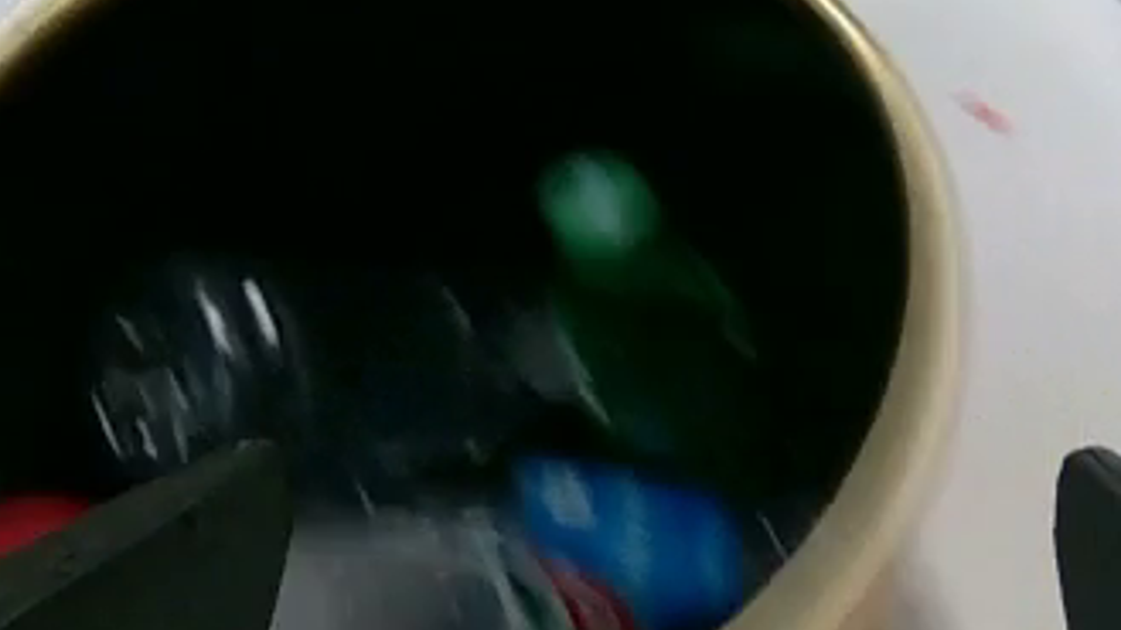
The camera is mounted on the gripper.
The estimated width of the green bottle is 5.1 centimetres.
